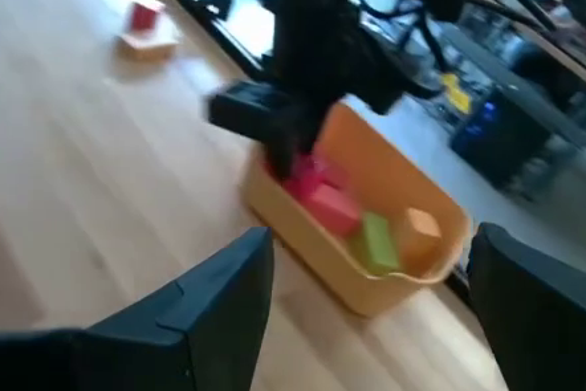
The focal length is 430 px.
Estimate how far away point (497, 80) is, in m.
2.939
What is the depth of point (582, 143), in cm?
268.3
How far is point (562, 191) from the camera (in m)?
3.429
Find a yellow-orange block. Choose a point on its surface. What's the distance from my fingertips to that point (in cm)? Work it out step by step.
Where the fingertips would meet: at (375, 242), depth: about 10.9 cm
Yellow-orange block: at (418, 228), depth: about 39.1 cm
Ahead = object depth - fingertip depth = 39.1 - 10.9 = 28.2 cm
Right of the fingertips: about 6.7 cm
Down from the fingertips: about 3.6 cm
Straight-line distance = sqrt(ahead^2 + right^2 + down^2) = sqrt(28.2^2 + 6.7^2 + 3.6^2) = 29.2 cm
